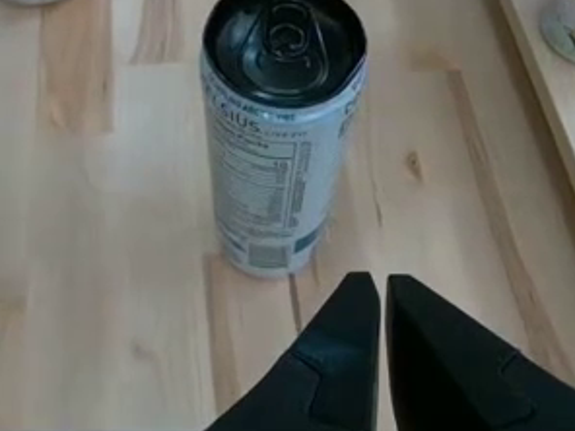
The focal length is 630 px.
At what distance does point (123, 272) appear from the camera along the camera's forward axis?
0.334m

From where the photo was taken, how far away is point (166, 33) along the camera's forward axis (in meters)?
0.404

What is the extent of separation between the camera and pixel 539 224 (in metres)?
0.360

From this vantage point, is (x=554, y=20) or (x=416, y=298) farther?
(x=554, y=20)

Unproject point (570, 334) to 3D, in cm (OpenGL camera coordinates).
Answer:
(15.3, -6.5, -33.2)

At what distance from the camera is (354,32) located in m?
0.211

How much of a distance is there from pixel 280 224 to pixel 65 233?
0.434 ft

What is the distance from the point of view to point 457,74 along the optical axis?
1.330 feet

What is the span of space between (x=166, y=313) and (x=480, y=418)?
0.279 meters

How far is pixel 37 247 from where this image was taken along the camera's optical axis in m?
0.338

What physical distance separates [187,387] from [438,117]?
217 mm

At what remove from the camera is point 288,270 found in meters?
0.326

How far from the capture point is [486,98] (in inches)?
15.67

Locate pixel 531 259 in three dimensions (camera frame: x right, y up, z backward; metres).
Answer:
(0.139, -0.025, -0.350)

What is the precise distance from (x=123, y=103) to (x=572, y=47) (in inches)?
10.32

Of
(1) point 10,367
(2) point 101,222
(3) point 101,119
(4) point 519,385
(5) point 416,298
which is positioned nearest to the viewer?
(4) point 519,385

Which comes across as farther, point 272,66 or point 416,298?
point 272,66
